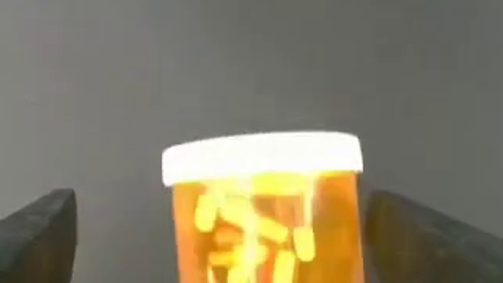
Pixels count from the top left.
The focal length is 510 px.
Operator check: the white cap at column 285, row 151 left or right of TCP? Right.
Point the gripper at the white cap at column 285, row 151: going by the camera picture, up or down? Up.
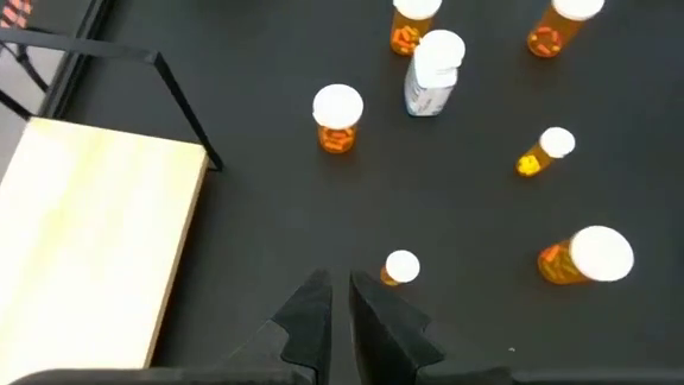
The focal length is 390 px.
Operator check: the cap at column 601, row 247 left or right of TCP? Right.
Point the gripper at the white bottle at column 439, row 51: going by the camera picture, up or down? Up.
